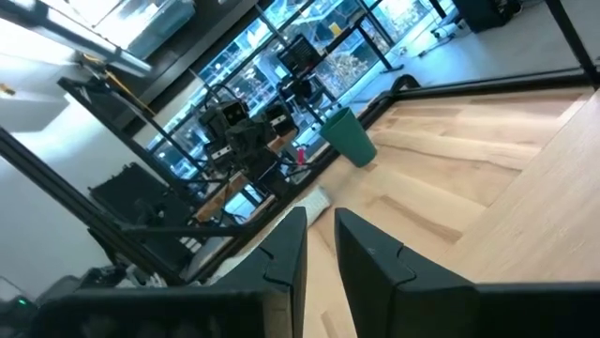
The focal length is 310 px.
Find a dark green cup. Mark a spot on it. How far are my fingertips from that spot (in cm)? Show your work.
Where the fingertips would meet: at (328, 219), depth ≈ 10.9 cm
Dark green cup: at (342, 131), depth ≈ 59.8 cm
Ahead = object depth - fingertip depth = 59.8 - 10.9 = 48.9 cm
Right of the fingertips ≈ 7.6 cm
Down from the fingertips ≈ -8.8 cm
Distance = √(ahead² + right² + down²) = √(48.9² + 7.6² + (-8.8)²) = 50.3 cm
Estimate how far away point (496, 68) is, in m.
2.408
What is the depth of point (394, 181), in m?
0.491
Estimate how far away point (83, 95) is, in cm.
189.6
